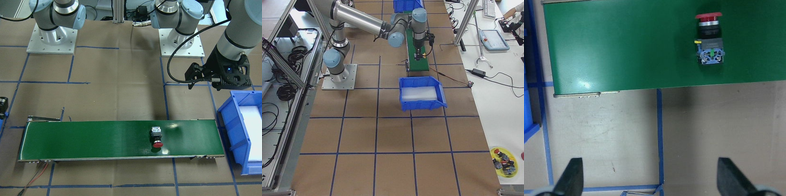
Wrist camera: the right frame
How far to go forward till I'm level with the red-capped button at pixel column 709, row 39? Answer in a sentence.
Counting only the direction the gripper points, the red-capped button at pixel column 709, row 39 is ahead of the jaw tips by 20.1cm.

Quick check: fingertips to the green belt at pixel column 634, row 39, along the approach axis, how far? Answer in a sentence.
Looking down the gripper's axis, the fingertips are behind the green belt at pixel column 634, row 39 by 21.5cm.

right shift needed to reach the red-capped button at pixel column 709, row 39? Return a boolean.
true

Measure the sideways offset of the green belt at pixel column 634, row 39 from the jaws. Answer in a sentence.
The horizontal offset in the image from the tool tip to the green belt at pixel column 634, row 39 is 1.6cm left.

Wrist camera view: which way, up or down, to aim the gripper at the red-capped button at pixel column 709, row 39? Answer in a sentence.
Per the wrist feed, pointing the jaws at the red-capped button at pixel column 709, row 39 needs a move up.

